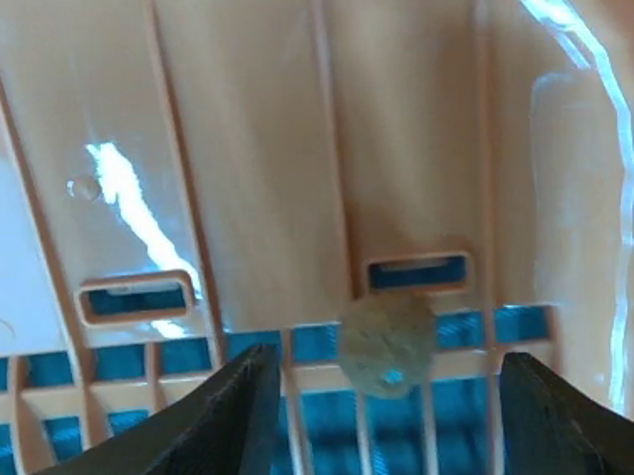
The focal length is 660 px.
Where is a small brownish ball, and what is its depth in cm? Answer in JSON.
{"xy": [386, 343], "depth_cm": 14.9}
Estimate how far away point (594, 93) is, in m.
0.143
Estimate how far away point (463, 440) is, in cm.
17.1
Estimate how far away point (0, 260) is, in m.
0.144
